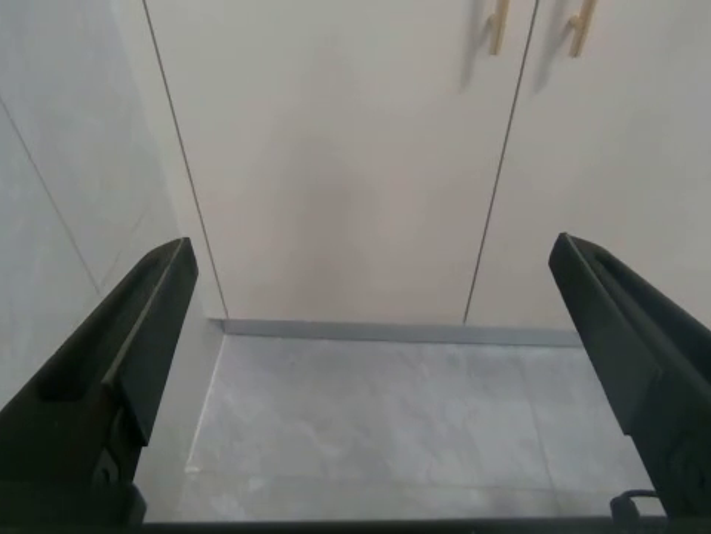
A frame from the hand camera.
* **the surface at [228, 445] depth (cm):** 74
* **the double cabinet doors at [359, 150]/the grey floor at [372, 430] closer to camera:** double cabinet doors
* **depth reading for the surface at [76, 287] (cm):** 46
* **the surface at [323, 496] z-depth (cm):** 69
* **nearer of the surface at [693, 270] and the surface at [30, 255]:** surface at [30, 255]
